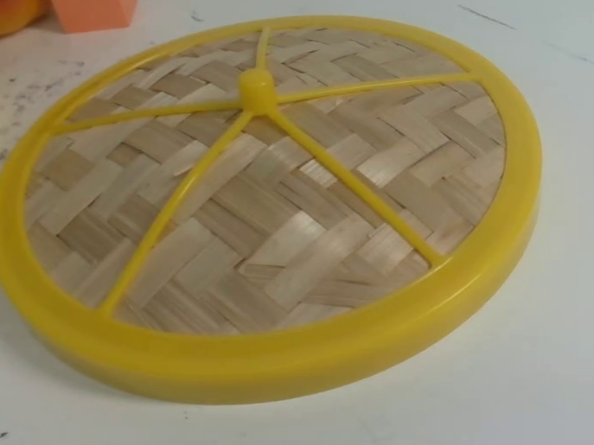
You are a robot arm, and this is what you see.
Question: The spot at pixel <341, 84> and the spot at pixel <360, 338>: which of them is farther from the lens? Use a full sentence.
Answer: Between the spot at pixel <341, 84> and the spot at pixel <360, 338>, the more distant from the lens is the spot at pixel <341, 84>.

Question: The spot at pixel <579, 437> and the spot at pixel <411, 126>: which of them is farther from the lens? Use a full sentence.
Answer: Between the spot at pixel <579, 437> and the spot at pixel <411, 126>, the more distant from the lens is the spot at pixel <411, 126>.

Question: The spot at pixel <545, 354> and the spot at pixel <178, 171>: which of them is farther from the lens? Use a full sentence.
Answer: Between the spot at pixel <545, 354> and the spot at pixel <178, 171>, the more distant from the lens is the spot at pixel <178, 171>.

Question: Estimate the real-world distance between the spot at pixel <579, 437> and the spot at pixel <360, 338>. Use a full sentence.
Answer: The segment joining the spot at pixel <579, 437> and the spot at pixel <360, 338> has a length of 7.4 cm.

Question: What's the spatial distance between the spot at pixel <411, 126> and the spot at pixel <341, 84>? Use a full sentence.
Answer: The 3D distance between the spot at pixel <411, 126> and the spot at pixel <341, 84> comes to 4.0 cm.

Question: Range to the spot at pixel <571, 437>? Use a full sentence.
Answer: From the viewpoint of this photo, the spot at pixel <571, 437> is 23.2 cm away.

